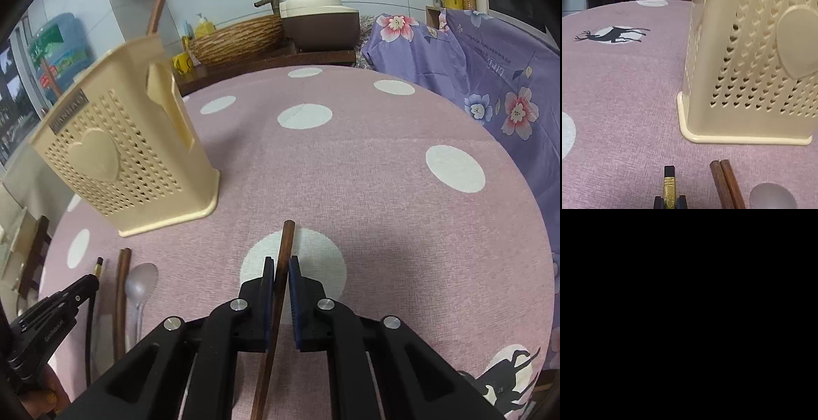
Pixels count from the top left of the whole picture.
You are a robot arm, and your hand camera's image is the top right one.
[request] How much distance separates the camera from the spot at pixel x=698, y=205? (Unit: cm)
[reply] ~13.2 cm
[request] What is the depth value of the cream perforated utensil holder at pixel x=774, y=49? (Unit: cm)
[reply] ~12.3 cm
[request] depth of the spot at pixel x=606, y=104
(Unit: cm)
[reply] ~19.1 cm
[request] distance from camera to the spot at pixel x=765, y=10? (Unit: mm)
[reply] ~105 mm
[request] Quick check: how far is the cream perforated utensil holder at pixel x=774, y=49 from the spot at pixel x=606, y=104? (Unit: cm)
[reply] ~14.7 cm
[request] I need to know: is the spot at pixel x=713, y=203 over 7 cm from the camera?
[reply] Yes
